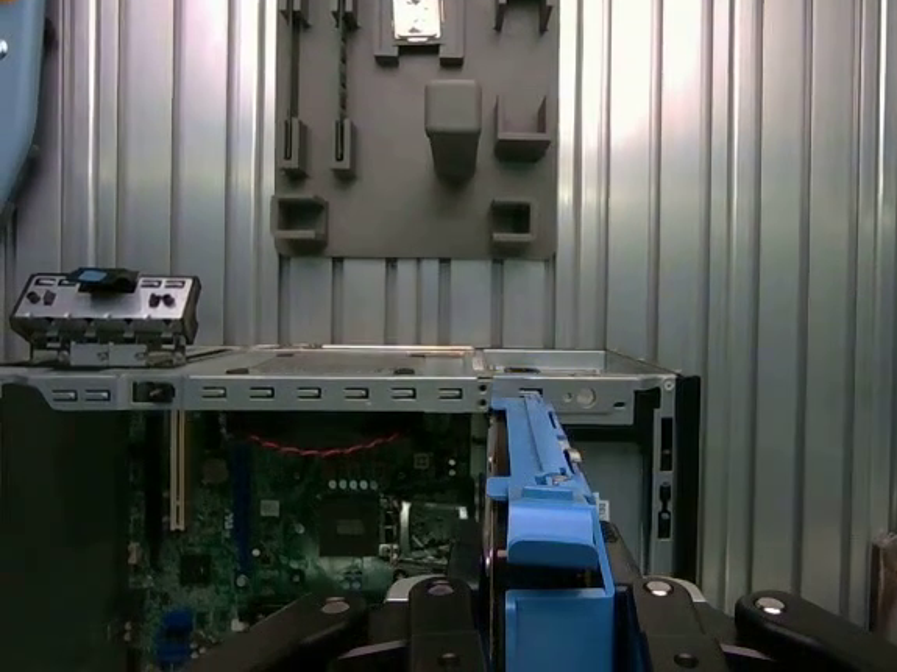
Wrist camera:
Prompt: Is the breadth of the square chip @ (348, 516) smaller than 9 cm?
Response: Yes.

